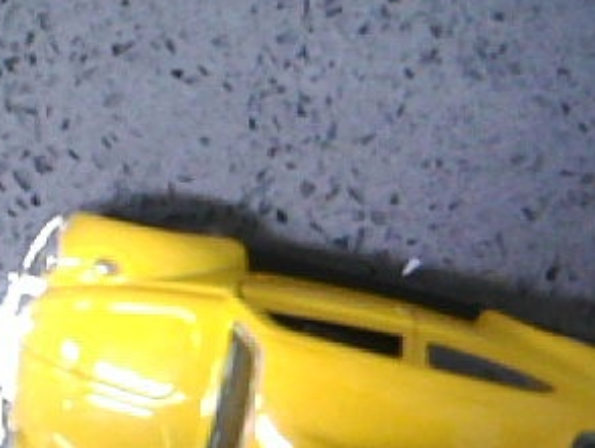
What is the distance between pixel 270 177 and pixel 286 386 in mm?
48

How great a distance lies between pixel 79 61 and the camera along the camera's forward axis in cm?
17.3

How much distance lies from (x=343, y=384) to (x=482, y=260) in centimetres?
4.6

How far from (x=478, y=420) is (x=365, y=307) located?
0.075 feet

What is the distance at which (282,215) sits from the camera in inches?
6.76

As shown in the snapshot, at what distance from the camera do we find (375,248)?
17.1 cm

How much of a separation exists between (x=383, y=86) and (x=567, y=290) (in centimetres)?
4.7

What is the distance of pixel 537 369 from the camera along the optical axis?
14.3cm

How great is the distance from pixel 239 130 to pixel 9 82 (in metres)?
0.04

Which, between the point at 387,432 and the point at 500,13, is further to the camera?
the point at 500,13

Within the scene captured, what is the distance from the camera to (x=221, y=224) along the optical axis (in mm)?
172

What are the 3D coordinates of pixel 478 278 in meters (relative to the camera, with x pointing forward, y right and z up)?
(0.170, 0.031, -0.009)

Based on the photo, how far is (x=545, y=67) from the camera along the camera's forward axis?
6.64 inches

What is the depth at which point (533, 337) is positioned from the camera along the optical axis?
15.1 cm

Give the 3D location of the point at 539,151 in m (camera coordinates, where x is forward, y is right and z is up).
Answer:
(0.169, 0.041, 0.012)

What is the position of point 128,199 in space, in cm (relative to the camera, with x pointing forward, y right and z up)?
(17.3, -3.0, 0.4)

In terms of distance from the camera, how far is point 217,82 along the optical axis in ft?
0.56

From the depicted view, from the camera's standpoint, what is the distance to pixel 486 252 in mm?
170

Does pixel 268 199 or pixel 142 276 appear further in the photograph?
pixel 268 199

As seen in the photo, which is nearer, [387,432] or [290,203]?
[387,432]
